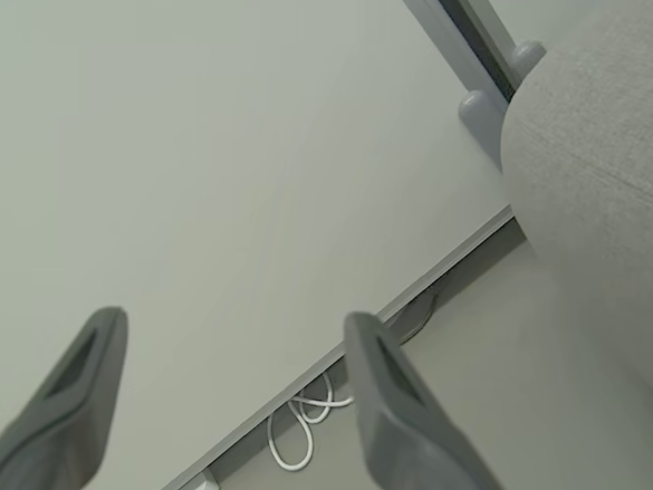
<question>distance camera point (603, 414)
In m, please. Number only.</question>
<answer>0.585</answer>
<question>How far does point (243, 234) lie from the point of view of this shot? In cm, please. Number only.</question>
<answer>70.1</answer>
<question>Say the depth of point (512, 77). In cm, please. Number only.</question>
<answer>71.4</answer>
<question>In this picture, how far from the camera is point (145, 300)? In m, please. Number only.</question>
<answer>0.701</answer>
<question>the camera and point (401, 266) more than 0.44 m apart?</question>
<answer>Yes.</answer>
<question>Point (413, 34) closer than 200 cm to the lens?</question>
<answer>Yes.</answer>
